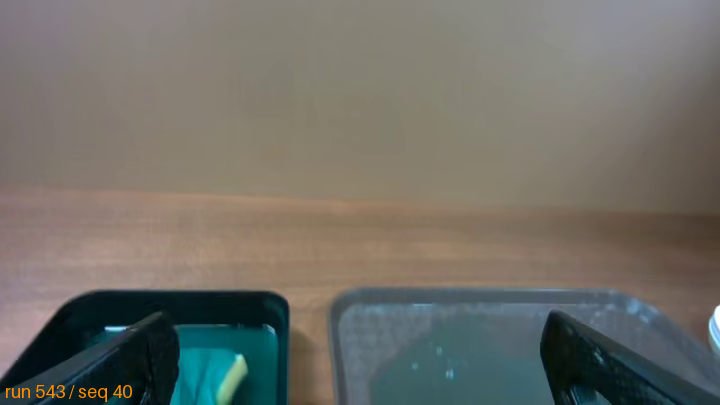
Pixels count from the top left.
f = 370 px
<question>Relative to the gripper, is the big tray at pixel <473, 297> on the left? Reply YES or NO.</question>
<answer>NO</answer>
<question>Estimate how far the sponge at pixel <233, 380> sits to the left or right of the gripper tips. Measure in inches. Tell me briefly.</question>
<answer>About 3.7 inches left.</answer>
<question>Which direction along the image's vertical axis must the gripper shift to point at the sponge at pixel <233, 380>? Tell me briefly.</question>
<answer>Head down to aim at the sponge at pixel <233, 380>.</answer>
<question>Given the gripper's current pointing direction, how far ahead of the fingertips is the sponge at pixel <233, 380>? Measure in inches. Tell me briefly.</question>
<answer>Around 4.4 inches to go.</answer>
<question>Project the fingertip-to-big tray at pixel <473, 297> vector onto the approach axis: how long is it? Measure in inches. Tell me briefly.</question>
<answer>Close to 10.4 inches.</answer>
